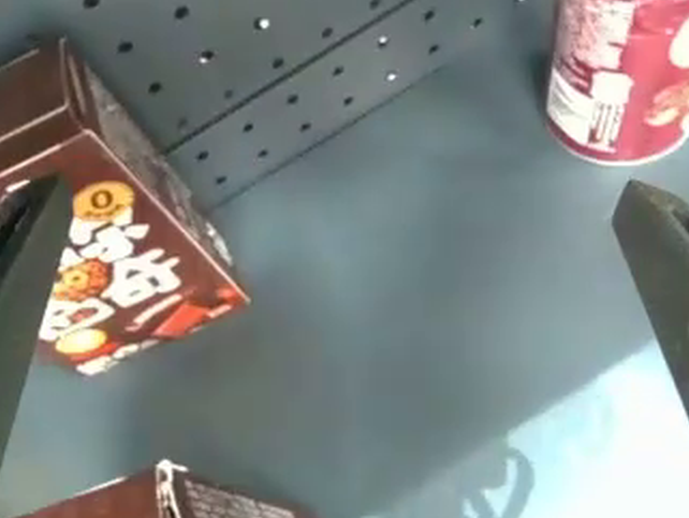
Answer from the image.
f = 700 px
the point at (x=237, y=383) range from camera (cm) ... 30.3
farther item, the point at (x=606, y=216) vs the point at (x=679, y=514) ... point at (x=606, y=216)
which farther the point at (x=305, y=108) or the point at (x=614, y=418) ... point at (x=305, y=108)
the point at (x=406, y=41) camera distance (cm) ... 33.7
